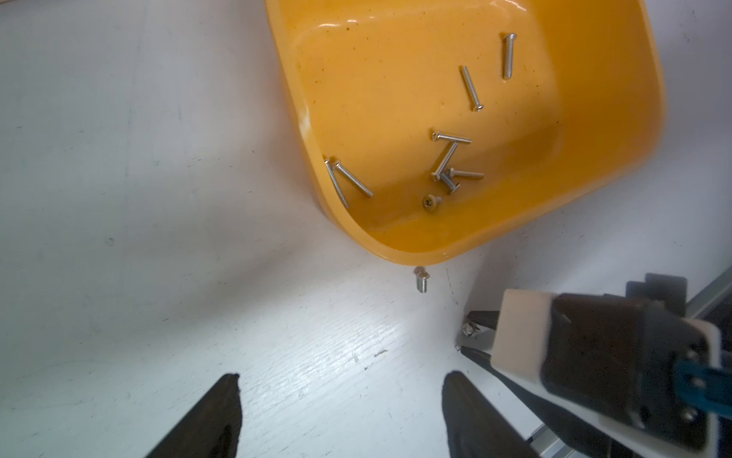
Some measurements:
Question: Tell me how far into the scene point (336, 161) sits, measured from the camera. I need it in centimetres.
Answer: 18.5 centimetres

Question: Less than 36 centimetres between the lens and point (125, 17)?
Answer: yes

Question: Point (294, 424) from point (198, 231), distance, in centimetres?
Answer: 12.4 centimetres

